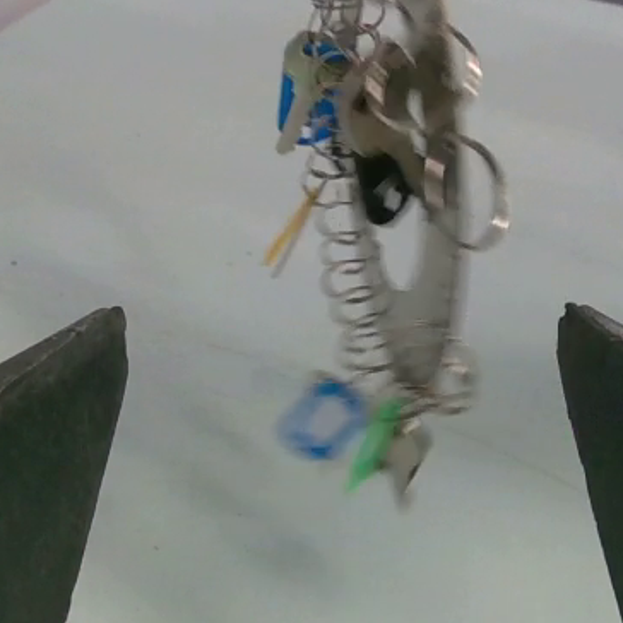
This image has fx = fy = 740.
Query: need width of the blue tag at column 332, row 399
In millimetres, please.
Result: 43
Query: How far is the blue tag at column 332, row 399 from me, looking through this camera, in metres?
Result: 0.370
